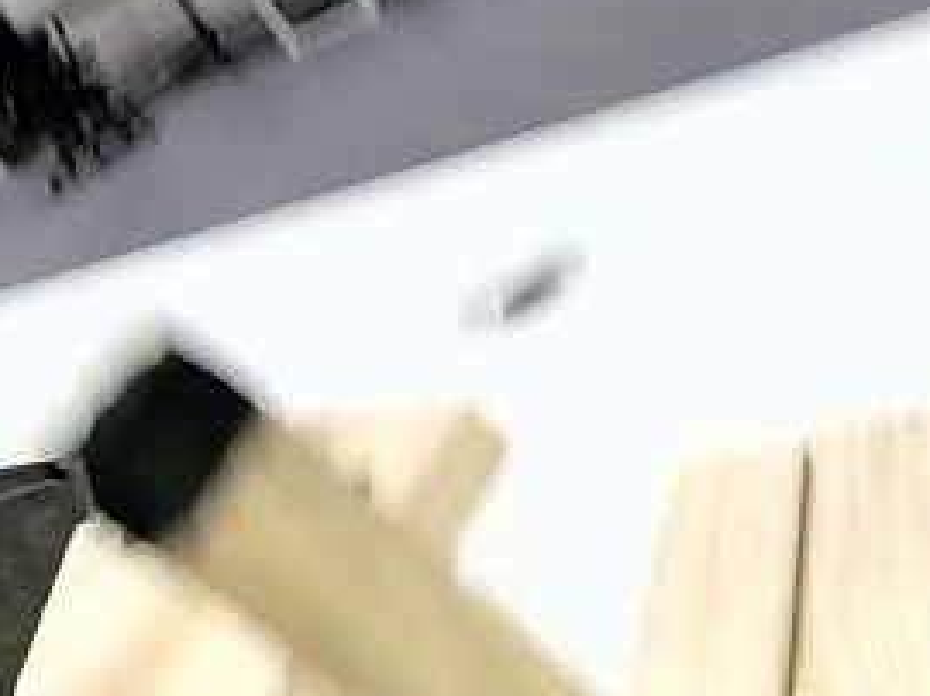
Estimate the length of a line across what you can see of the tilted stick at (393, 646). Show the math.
Physical size ≈ 2.1 cm
Endpoints: (359, 693), (451, 569)
Size in the image = √((451 − 359)² + (693 − 569)²) = 154 px
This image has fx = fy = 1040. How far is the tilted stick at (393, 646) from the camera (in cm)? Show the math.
Distance = focal length × physical size / size in the image = 1040 × 2.1 / 154 = 14.2 cm
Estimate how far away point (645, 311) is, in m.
0.36
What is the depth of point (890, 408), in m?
0.27
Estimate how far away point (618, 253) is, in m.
0.40
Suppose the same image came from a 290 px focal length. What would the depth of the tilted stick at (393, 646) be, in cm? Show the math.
Distance = focal length × physical size / size in the image = 290 × 2.1 / 154 = 4.0 cm
